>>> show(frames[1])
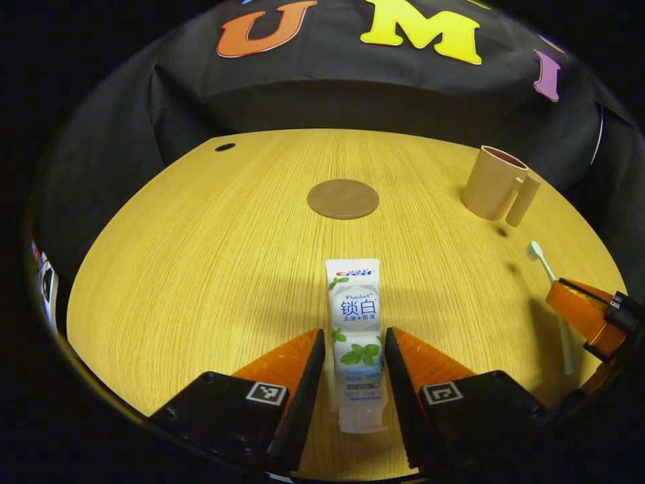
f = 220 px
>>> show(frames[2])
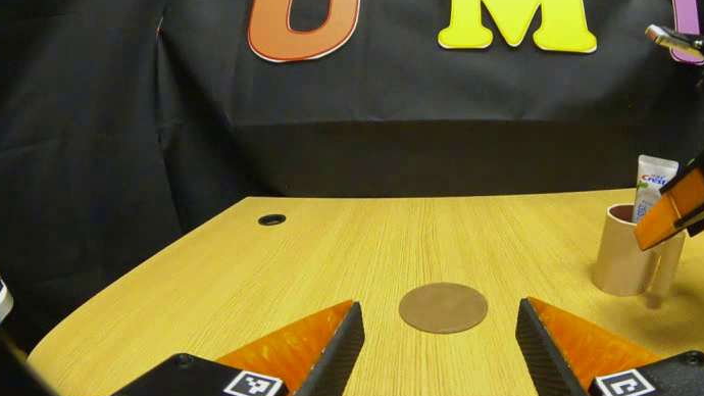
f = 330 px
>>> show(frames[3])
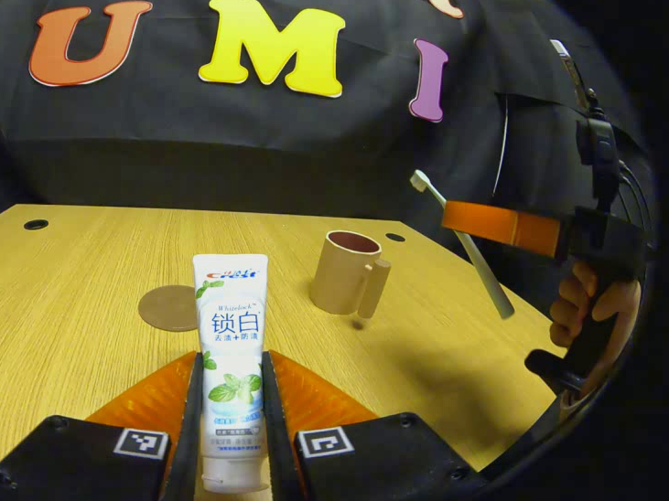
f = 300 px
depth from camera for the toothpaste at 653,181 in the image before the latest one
0.201 m
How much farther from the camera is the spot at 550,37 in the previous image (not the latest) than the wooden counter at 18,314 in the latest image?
0.324 m
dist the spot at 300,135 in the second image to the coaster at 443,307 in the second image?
0.486 m
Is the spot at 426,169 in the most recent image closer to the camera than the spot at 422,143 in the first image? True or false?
false
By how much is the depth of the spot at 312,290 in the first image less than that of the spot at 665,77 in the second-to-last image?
0.240 m
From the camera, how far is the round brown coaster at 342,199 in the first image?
0.261 m
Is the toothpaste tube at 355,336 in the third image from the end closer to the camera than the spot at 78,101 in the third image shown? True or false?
true
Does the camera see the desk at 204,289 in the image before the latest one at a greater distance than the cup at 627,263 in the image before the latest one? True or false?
true
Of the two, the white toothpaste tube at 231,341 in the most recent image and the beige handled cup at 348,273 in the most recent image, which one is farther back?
the beige handled cup
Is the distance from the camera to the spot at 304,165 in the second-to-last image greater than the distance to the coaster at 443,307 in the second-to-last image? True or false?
true
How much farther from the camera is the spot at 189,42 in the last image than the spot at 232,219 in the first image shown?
0.183 m
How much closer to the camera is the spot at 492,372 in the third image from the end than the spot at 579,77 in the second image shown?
0.440 m
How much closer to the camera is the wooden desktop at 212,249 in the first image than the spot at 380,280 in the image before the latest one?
0.157 m
